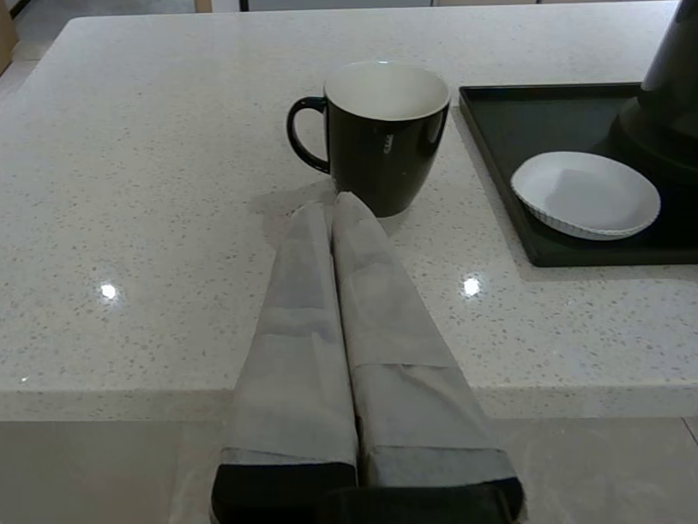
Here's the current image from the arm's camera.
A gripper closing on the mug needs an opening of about 9.7cm.
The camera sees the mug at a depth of 38.5cm.
